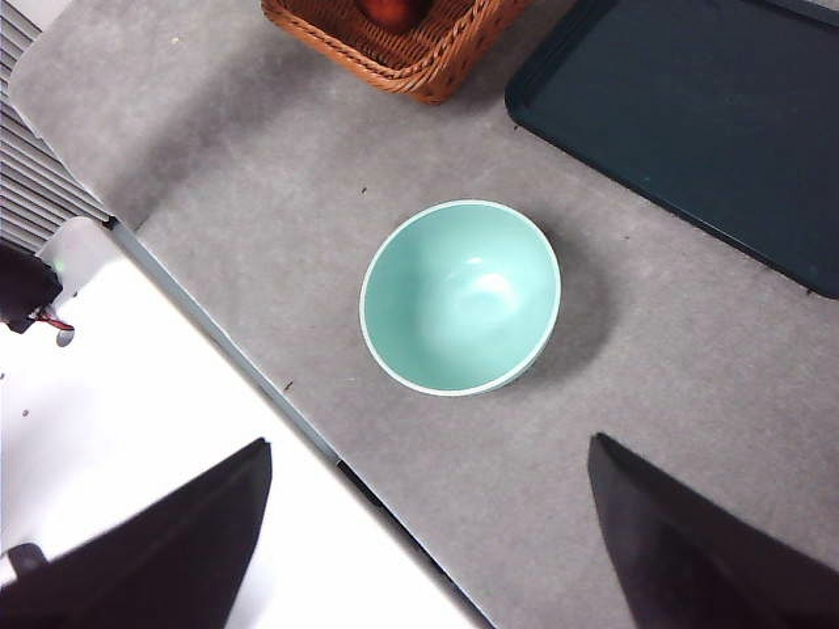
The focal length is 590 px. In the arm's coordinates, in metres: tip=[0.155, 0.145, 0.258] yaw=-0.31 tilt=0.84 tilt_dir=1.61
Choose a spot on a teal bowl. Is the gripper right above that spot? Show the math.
Teal bowl: at (459, 307)
Spot straight below the gripper: (578, 528)
Offset right in the picture ~ -0.064 m
Offset up in the picture ~ 0.137 m
Picture right, in the arm's axes = (cos(yaw), sin(yaw)) = (cos(-0.31), sin(-0.31)) = (0.952, -0.305)
Picture up, in the arm's axes = (-sin(yaw), cos(yaw)) = (0.305, 0.952)
Move = offset right * picture right + offset up * picture up = -0.064 * (0.952, -0.305) + 0.137 * (0.305, 0.952) = (-0.019, 0.150) m
New position = tip + move = (0.155, 0.145) + (-0.019, 0.150) = (0.136, 0.295) m
Length of the move = sqrt((-0.019)**2 + 0.150**2) = 0.151 m
Lined up (within 0.02 m)? 0.151 >= 0.02, so no
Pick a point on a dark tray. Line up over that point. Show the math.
Dark tray: at (700, 101)
Spot straight below the gripper: (578, 528)
Offset right in the picture ~ 0.101 m
Offset up in the picture ~ 0.259 m
Picture right, in the arm's axes = (cos(yaw), sin(yaw)) = (cos(-0.31), sin(-0.31)) = (0.952, -0.305)
Picture up, in the arm's axes = (-sin(yaw), cos(yaw)) = (0.305, 0.952)
Move = offset right * picture right + offset up * picture up = 0.101 * (0.952, -0.305) + 0.259 * (0.305, 0.952) = (0.175, 0.216) m
New position = tip + move = (0.155, 0.145) + (0.175, 0.216) = (0.330, 0.361) m
Length of the move = sqrt(0.175**2 + 0.216**2) = 0.278 m
Lined up already (within 0.02 m)? 0.278 >= 0.02, so no
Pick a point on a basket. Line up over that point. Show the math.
Basket: at (424, 64)
Spot straight below the gripper: (578, 528)
Offset right in the picture ~ -0.066 m
Offset up in the picture ~ 0.282 m
Picture right, in the arm's axes = (cos(yaw), sin(yaw)) = (cos(-0.31), sin(-0.31)) = (0.952, -0.305)
Picture up, in the arm's axes = (-sin(yaw), cos(yaw)) = (0.305, 0.952)
Move = offset right * picture right + offset up * picture up = -0.066 * (0.952, -0.305) + 0.282 * (0.305, 0.952) = (0.023, 0.289) m
New position = tip + move = (0.155, 0.145) + (0.023, 0.289) = (0.178, 0.434) m
Length of the move = sqrt(0.023**2 + 0.289**2) = 0.290 m
Lined up already (within 0.02 m)? 0.290 >= 0.02, so no
